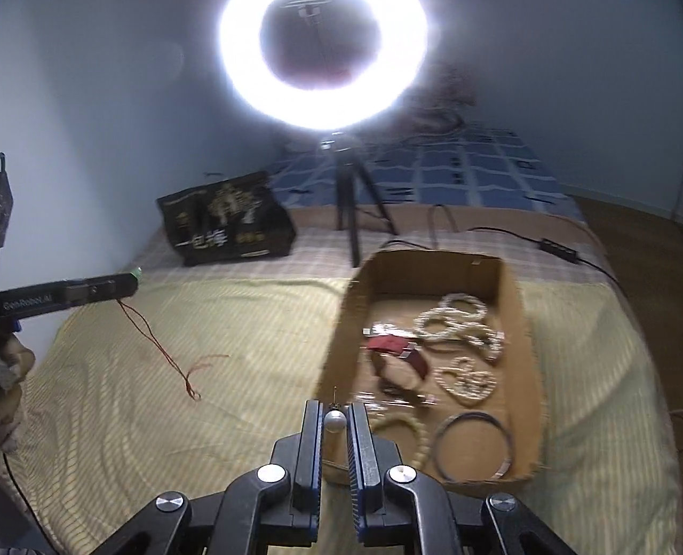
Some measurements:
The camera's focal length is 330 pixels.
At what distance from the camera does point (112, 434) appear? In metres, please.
0.298 metres from the camera.
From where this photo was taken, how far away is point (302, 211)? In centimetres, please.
Maybe 70.1 centimetres.
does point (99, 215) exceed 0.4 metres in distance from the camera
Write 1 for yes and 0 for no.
1
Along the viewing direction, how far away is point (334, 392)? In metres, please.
It's about 0.271 metres away.
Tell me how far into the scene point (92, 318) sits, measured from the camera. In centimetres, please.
I'd estimate 50.2 centimetres.
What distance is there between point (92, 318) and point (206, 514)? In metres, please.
About 0.638 metres, straight-line.
